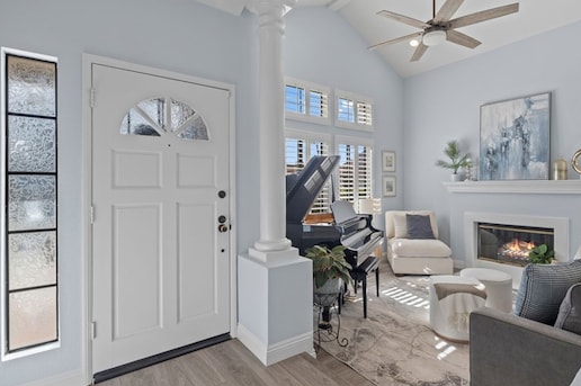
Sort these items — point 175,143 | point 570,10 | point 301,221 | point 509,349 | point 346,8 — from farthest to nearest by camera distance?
point 346,8
point 570,10
point 301,221
point 175,143
point 509,349

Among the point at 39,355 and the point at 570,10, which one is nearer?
the point at 39,355

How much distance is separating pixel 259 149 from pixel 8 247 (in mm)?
1853

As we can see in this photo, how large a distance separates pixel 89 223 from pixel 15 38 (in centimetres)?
122

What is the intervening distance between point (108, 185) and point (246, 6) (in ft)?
6.26

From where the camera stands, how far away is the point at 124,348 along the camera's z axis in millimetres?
2383

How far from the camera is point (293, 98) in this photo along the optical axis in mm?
4517

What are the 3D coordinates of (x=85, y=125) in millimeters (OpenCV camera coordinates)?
(-1386, -459, 2248)

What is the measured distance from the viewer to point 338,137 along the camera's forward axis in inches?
196

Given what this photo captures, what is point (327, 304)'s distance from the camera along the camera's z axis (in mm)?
2913

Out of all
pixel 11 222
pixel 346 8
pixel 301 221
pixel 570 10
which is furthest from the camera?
pixel 346 8

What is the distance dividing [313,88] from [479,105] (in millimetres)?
2694

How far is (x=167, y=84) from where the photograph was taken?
8.36 ft

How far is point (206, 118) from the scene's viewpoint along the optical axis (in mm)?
2696

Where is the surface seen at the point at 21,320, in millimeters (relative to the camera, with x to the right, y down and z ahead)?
(-1697, 811, 2127)

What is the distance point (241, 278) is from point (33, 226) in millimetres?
1481

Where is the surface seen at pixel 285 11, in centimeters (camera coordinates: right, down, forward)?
(-3, -157, 274)

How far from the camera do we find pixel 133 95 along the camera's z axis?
242 centimetres

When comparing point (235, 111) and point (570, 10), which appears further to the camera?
point (570, 10)

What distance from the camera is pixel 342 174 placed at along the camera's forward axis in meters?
5.04

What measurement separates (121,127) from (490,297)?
356 cm

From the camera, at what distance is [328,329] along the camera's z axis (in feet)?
9.81

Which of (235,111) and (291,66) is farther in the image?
(291,66)
